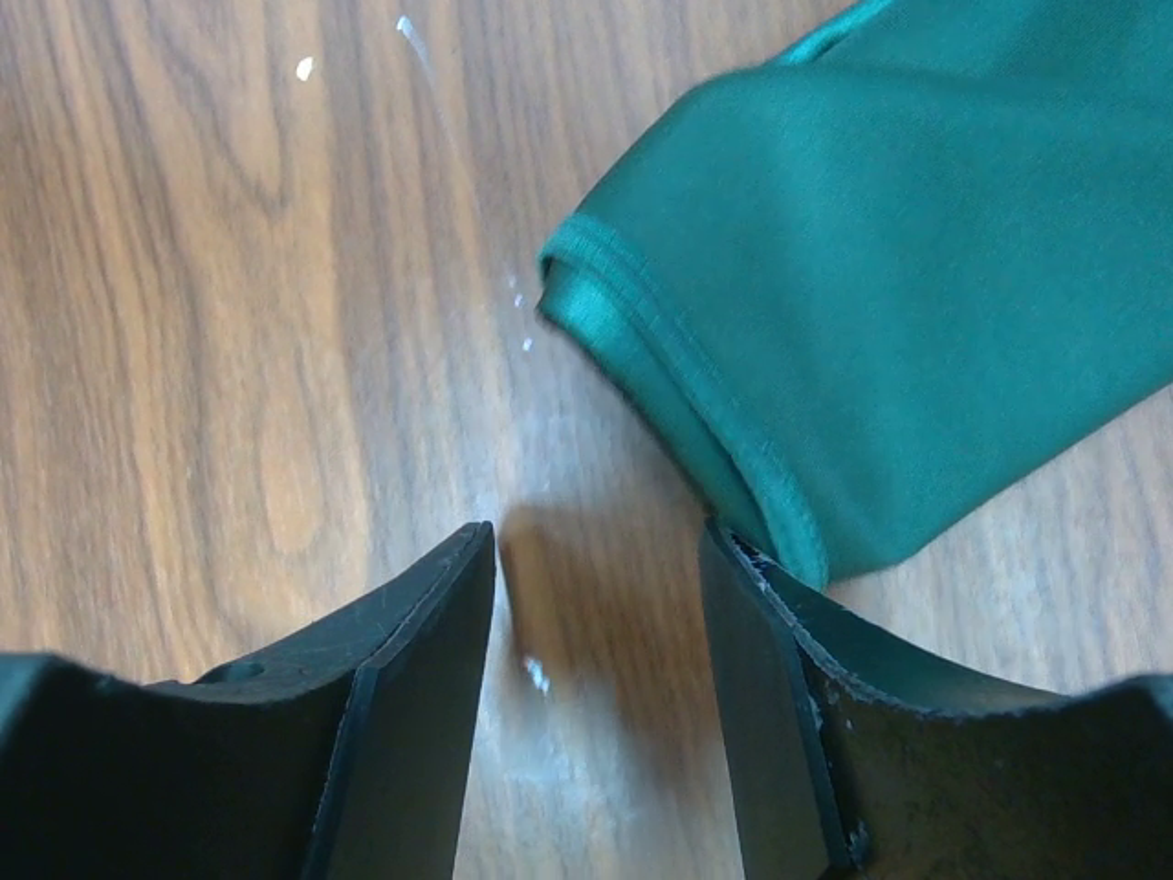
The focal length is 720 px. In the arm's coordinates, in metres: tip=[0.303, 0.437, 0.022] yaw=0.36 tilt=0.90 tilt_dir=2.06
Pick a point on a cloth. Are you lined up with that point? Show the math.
Cloth: pixel (869, 275)
Going straight down, the gripper lands at: (600, 534)
Error right in the picture ≈ 0.051 m
Error up in the picture ≈ 0.047 m
Picture right, in the arm's axes = (cos(yaw), sin(yaw)) = (cos(0.36), sin(0.36)) = (0.936, 0.352)
Picture up, in the arm's axes = (-sin(yaw), cos(yaw)) = (-0.352, 0.936)
Move = error right × picture right + error up × picture up = 0.051 × (0.936, 0.352) + 0.047 × (-0.352, 0.936) = (0.031, 0.062) m
Target = tip + move = (0.303, 0.437) + (0.031, 0.062) = (0.334, 0.499) m
Distance to move = √(0.031² + 0.062²) = 0.069 m
Lined up (within 0.02 m)? 0.069 ≥ 0.02, so no
